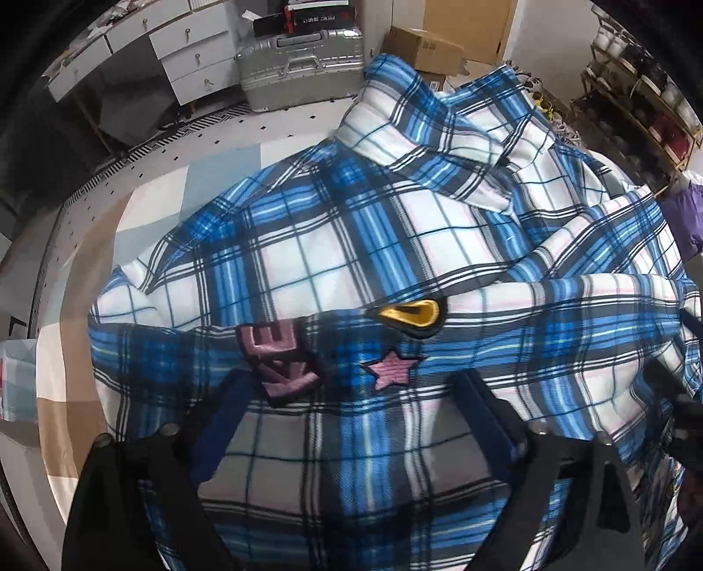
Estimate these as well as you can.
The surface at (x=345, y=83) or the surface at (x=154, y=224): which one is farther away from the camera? the surface at (x=345, y=83)
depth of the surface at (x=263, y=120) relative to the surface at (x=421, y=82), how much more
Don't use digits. sixty-five centimetres
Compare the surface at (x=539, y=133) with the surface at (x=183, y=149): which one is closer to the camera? the surface at (x=539, y=133)
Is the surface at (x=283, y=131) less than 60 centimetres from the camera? no
